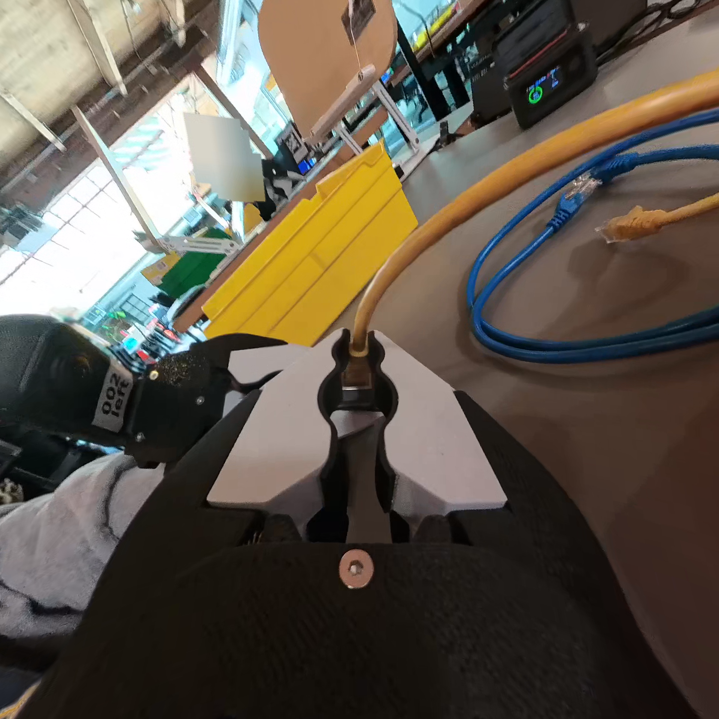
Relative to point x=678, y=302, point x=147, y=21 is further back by 4272 mm.
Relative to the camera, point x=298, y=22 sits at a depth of 552 mm.
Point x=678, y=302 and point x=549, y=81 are 332 mm apart.
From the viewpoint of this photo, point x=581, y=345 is 142 mm away.
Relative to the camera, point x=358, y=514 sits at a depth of 172 mm.
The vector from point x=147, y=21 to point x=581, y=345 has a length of 7253 mm.
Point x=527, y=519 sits 61 mm from the camera.
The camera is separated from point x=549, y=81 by 318 mm.
